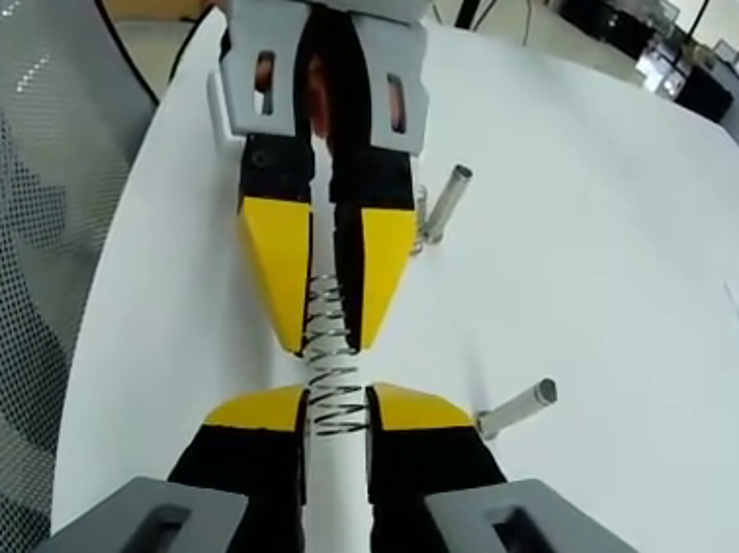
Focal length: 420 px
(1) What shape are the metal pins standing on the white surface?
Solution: The metal pins are cylindrical.
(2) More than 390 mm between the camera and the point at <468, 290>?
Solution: No
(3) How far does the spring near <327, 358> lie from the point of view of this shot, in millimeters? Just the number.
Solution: 135
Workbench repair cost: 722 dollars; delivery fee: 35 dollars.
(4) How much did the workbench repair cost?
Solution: 722 dollars
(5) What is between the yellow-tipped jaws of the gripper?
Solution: A metal coil spring
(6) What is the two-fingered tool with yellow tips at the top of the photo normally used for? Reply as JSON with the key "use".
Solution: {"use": "gripping and holding objects"}
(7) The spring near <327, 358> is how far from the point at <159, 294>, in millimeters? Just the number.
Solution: 116
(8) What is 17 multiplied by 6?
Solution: 17 multiplied by 6 is 102.
